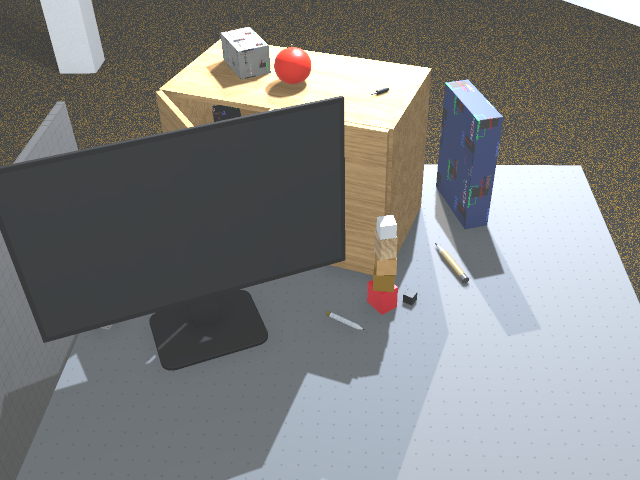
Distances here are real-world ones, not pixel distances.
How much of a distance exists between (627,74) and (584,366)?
10.211ft

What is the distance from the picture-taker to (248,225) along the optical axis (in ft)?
4.465

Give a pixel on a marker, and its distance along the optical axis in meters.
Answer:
(453, 265), 1.599 meters

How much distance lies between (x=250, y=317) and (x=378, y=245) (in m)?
0.311

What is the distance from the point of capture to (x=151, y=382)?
4.526ft

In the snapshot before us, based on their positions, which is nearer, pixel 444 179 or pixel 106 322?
pixel 106 322

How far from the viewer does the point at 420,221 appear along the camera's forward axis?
1.755 metres

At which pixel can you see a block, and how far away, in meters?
(385, 247), 1.407 meters

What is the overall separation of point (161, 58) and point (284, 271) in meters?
3.225

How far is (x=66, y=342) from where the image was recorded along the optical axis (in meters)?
1.934

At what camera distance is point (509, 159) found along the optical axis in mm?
3353

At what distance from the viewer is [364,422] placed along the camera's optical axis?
1.293 meters

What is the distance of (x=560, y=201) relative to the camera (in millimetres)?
1804

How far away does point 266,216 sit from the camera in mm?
1364

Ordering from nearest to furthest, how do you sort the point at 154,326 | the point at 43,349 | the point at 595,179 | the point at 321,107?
the point at 321,107, the point at 154,326, the point at 43,349, the point at 595,179

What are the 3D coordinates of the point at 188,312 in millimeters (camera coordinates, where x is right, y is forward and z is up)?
(-277, 1513, -153)

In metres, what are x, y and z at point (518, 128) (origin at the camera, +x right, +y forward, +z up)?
(0.988, 3.573, 0.555)

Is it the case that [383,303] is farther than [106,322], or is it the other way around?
[383,303]

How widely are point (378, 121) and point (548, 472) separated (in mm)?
704
